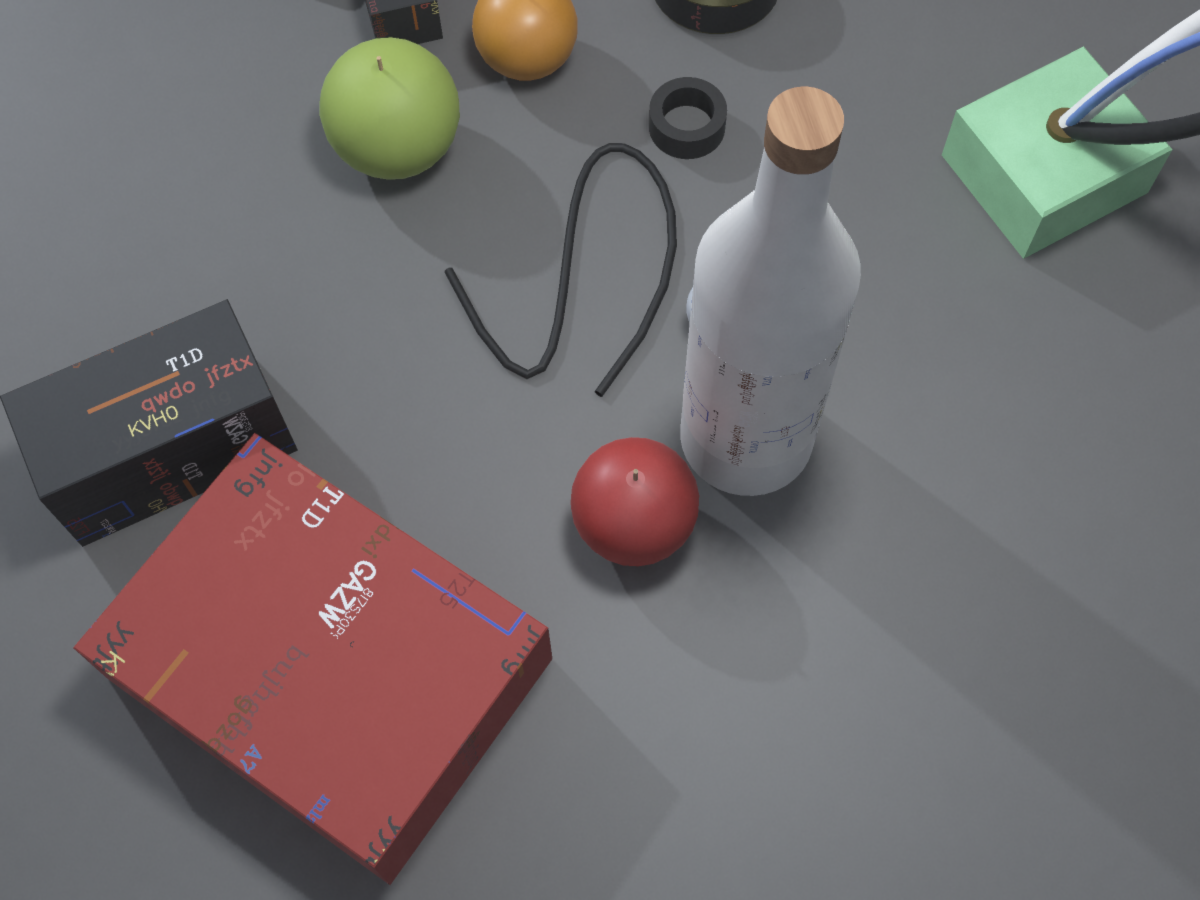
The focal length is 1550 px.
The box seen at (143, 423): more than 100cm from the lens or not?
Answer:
No
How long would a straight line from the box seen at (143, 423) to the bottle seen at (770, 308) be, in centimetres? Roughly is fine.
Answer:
34cm
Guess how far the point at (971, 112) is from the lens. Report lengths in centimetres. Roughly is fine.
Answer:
91cm
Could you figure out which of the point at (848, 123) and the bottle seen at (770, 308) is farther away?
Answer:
The point at (848, 123)
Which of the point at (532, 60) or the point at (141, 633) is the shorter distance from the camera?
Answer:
The point at (141, 633)
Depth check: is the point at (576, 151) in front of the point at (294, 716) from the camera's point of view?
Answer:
No
